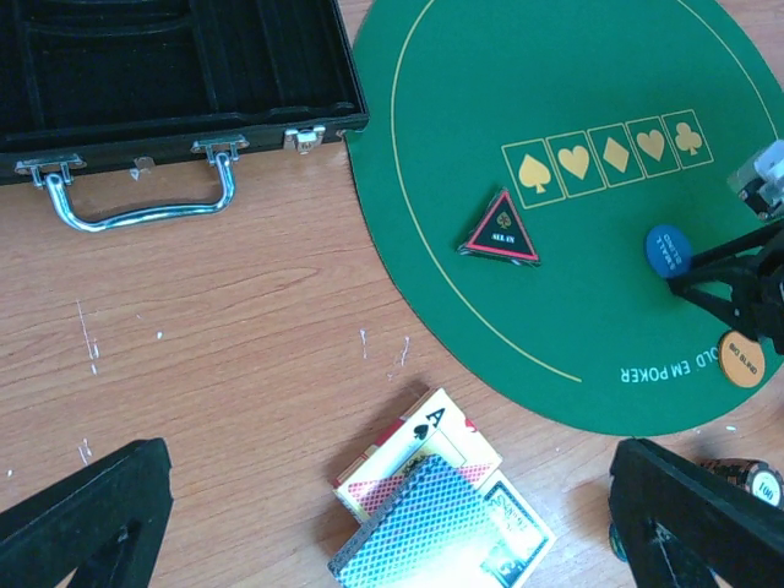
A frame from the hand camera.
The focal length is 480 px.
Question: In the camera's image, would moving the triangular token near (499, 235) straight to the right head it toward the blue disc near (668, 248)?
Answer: Yes

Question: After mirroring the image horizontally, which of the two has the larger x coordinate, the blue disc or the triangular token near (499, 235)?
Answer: The triangular token

